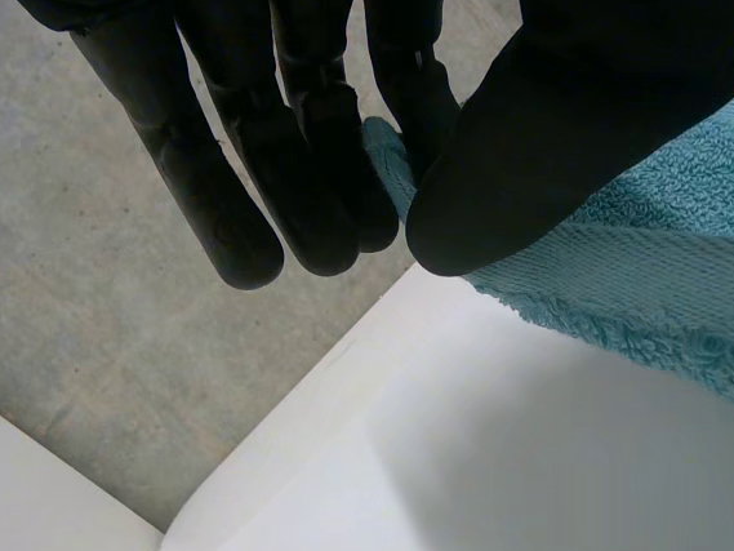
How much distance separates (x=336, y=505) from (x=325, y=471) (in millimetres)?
40

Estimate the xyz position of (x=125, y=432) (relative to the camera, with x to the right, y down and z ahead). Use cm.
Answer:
(-22.1, 14.5, 46.7)

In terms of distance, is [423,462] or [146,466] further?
[146,466]

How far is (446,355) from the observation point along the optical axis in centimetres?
29.4

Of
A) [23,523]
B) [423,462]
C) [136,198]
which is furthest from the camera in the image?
[136,198]

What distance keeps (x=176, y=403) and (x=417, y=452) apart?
1.005 ft

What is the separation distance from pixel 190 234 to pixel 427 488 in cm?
33.0

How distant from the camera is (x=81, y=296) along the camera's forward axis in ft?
1.47

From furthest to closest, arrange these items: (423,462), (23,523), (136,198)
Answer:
1. (136,198)
2. (23,523)
3. (423,462)

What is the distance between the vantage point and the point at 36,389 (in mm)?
450

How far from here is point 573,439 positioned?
0.567ft

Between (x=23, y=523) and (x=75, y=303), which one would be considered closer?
(x=23, y=523)

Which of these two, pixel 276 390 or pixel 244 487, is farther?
pixel 276 390

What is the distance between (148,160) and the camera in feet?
1.46

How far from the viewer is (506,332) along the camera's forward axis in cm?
26.2

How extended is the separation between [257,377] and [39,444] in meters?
0.19

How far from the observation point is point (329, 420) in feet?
1.17

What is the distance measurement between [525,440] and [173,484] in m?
0.40

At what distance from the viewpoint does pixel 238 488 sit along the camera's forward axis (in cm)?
39.6

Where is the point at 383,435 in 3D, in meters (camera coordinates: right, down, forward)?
(0.009, 0.089, 0.280)

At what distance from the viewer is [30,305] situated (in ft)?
1.45

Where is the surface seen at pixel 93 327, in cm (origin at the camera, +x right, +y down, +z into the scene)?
(-24.2, 4.6, 45.2)
